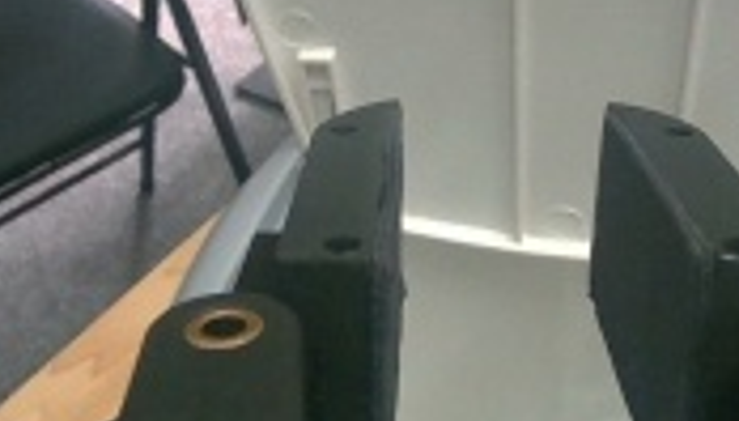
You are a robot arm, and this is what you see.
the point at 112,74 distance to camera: 38.1 inches
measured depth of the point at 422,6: 6.6 inches
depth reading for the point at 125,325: 19.9 inches
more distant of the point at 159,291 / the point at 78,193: the point at 78,193
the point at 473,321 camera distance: 9.2 inches
